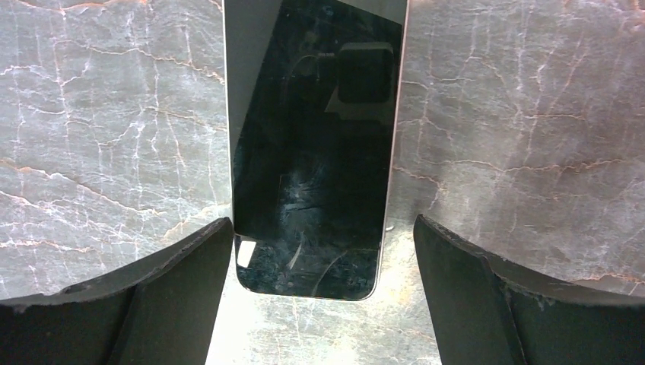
> What is the distance between the surface at <131, 293> and the phone at pixel <312, 152>, measured point to point, in centimetres? A rough figure will do.
9
> What's the distance to the phone at pixel <312, 152> from the camera position, in centimetres? A rough figure will do.
14
> What's the distance to the surface at <356, 171> from the camera position, in centimetres? A rough figure will do.
14
> closer one? the surface at <611, 127> / the surface at <551, 292>
surface at <551, 292>
> Is it more than 10cm from the camera to the surface at <592, 62>?
yes
